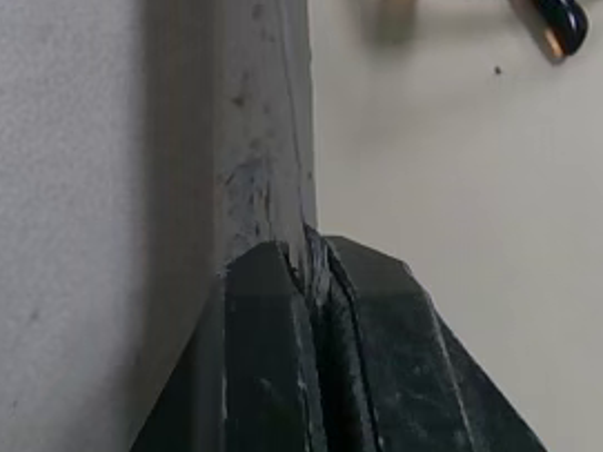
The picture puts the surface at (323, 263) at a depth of 10.3 cm.
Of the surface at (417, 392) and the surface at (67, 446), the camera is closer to the surface at (417, 392).
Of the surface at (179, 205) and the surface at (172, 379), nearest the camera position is the surface at (172, 379).
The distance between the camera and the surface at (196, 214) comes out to 11.3 cm.
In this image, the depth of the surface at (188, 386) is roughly 7.1 cm.
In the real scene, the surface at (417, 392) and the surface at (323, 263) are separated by 3.4 cm, point to point.
